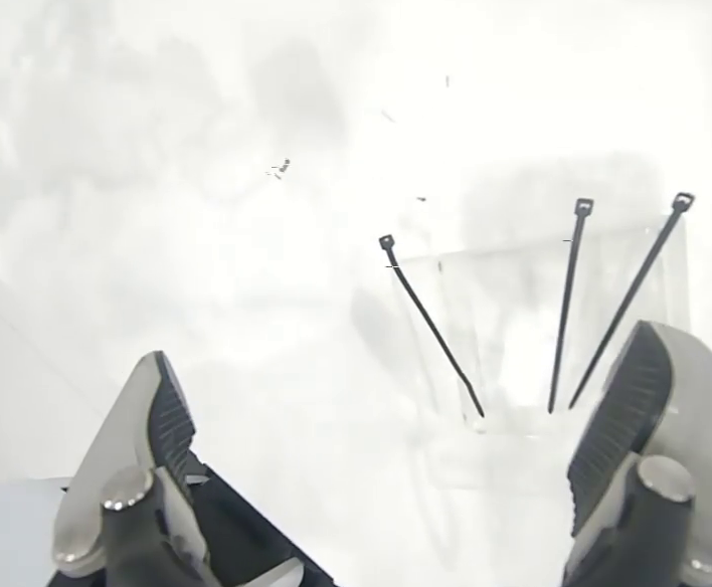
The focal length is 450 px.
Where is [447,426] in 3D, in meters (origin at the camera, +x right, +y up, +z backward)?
(0.045, -0.065, -0.210)

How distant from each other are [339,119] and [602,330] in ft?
0.485

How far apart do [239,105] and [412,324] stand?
0.143 metres

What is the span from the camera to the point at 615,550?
62 mm

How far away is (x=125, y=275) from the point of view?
311 mm

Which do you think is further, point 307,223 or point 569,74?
point 307,223

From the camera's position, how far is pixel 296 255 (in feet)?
0.783

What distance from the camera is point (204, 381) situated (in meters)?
0.291

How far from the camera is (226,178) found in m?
0.253

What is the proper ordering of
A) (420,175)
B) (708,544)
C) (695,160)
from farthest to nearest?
(420,175) > (695,160) > (708,544)

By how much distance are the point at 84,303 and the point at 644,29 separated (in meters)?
0.361

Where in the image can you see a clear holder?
(518, 330)

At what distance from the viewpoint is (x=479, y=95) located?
0.181 meters

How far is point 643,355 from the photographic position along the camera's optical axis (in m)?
0.087

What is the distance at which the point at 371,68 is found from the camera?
0.202 m

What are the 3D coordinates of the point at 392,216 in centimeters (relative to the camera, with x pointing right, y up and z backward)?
(1.8, 3.4, -20.8)

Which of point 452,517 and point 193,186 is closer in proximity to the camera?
point 452,517

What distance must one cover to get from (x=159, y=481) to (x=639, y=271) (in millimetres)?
167
